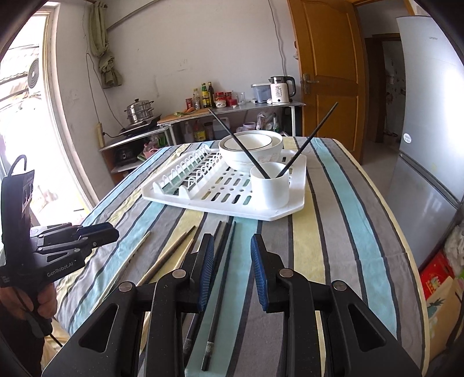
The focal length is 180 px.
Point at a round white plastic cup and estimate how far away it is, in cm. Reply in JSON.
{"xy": [271, 194], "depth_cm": 28.6}
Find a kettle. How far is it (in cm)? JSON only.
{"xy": [279, 88], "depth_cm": 116.1}
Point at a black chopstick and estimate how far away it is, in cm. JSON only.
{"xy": [211, 337], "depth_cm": 15.4}
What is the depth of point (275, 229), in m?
0.279
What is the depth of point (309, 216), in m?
0.291
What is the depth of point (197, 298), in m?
0.067
